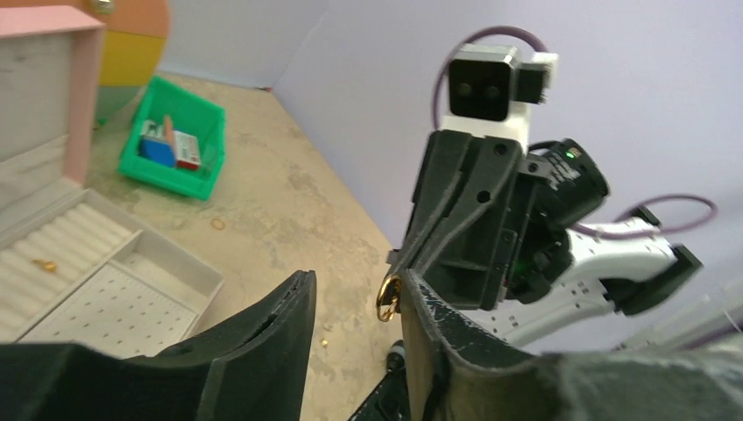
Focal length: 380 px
To reach the box at (107, 288), the hand has to go left.
Seen from the camera, the box at (107, 288) lies at a depth of 33.8cm.
